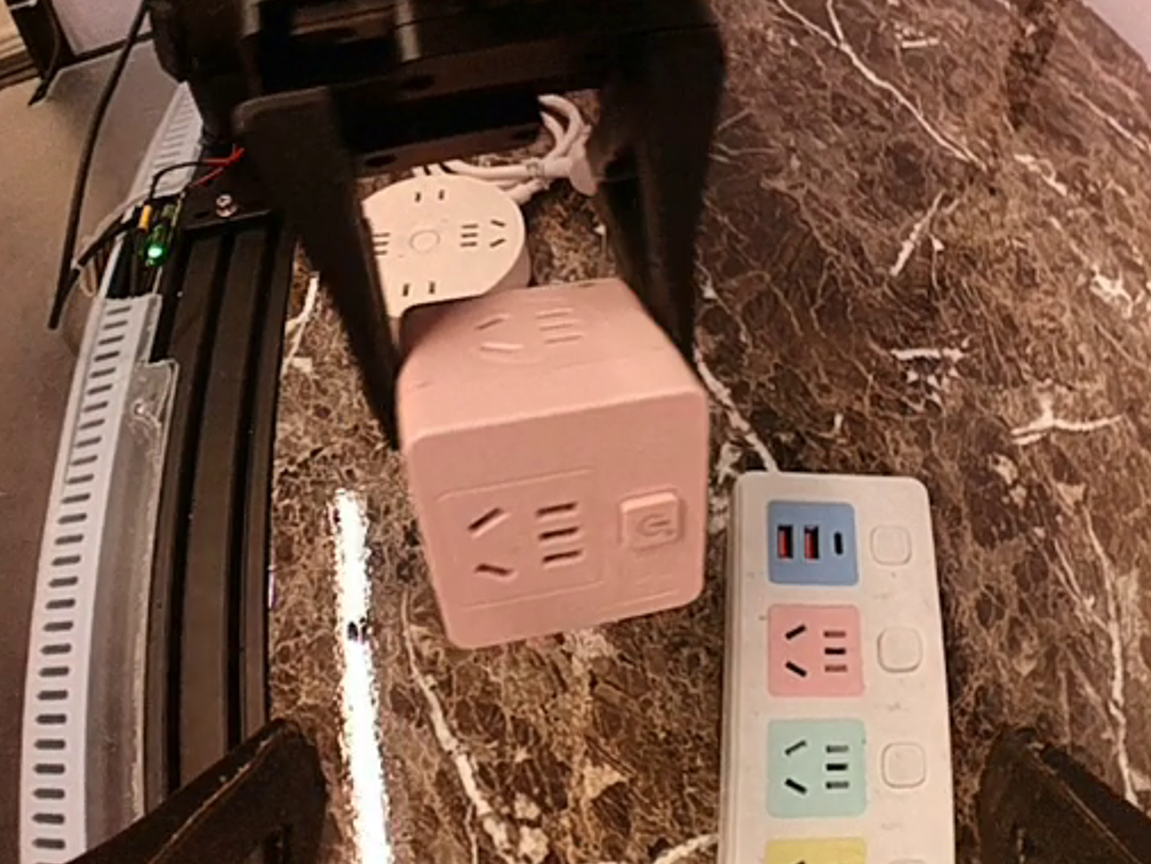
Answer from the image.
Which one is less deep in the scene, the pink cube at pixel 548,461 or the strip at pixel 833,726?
The pink cube.
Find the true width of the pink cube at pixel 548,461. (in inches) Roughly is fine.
2in.
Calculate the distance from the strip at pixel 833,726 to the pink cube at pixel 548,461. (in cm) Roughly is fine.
16cm.
